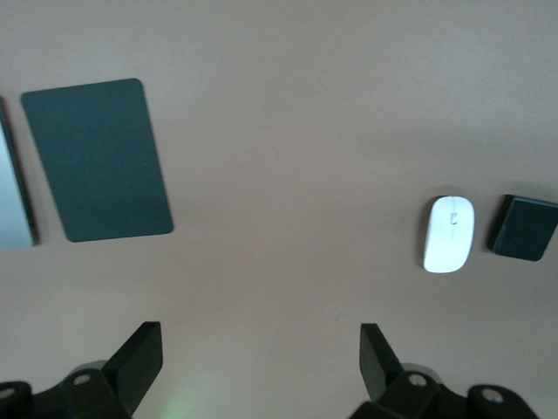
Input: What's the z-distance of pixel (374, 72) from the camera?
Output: In camera coordinates, pixel (374, 72) has a depth of 0.408 meters.
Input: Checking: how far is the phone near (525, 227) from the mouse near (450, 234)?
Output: A string stretched from the phone near (525, 227) to the mouse near (450, 234) would measure 0.107 meters.
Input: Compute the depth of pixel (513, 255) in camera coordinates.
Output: Seen from the camera, pixel (513, 255) lies at a depth of 0.464 meters.
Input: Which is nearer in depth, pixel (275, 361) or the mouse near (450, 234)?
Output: Of pixel (275, 361) and the mouse near (450, 234), the lower depth value goes to the mouse near (450, 234).
